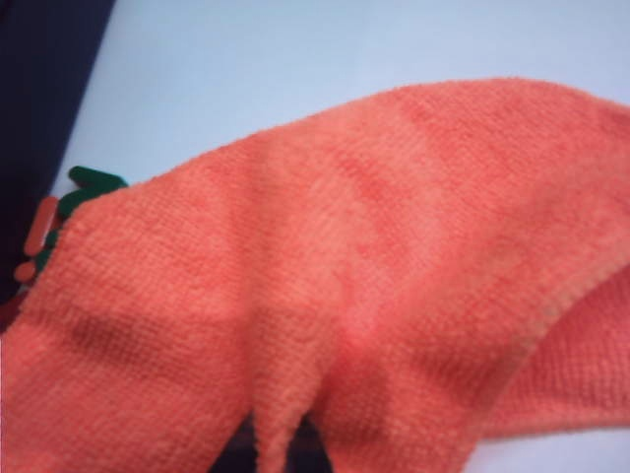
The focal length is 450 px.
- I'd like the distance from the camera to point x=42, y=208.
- 154 millimeters
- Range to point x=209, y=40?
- 184 millimeters
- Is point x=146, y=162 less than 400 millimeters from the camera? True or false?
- True
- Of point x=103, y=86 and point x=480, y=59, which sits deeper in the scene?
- Point x=103, y=86
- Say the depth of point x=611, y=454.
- 99 millimeters
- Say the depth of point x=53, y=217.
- 151 millimeters
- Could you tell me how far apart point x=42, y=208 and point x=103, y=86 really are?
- 60 millimeters
